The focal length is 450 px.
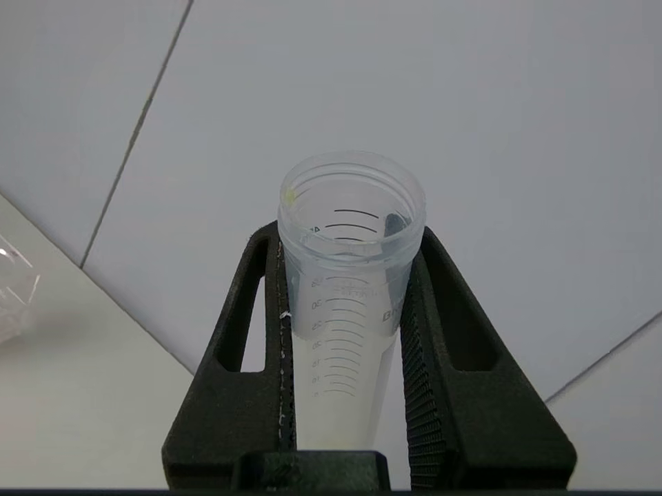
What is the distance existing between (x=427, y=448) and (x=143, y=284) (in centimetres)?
38.4

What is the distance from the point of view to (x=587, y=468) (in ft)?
1.099

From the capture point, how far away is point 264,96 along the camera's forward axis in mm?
342

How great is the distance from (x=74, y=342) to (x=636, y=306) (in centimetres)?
43.4

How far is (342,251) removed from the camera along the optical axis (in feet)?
0.452

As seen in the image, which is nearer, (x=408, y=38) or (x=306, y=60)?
(x=408, y=38)

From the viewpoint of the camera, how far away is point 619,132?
27.6 cm

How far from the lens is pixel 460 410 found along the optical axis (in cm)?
10.4

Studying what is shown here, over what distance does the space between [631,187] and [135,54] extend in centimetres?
37.8

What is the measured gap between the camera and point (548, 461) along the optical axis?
9.4 centimetres

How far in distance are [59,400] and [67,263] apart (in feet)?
0.531

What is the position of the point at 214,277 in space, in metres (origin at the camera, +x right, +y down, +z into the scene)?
(-0.106, 0.027, 0.403)

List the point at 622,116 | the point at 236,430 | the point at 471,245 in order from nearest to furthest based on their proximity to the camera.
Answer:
the point at 236,430 < the point at 622,116 < the point at 471,245

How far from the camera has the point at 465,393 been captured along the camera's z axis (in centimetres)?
10.8

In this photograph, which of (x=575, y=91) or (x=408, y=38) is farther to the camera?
(x=408, y=38)

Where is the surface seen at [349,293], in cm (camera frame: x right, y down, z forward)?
(0.6, 1.5, 14.6)

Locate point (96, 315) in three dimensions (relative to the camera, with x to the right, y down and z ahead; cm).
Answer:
(-22.7, 6.5, 41.8)

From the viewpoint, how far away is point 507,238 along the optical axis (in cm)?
31.2

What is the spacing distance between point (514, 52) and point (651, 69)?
0.073 metres

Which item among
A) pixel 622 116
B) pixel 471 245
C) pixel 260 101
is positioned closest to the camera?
pixel 622 116

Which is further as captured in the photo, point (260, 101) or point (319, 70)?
point (260, 101)

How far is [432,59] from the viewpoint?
11.72 inches

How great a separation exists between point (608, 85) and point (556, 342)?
6.61 inches
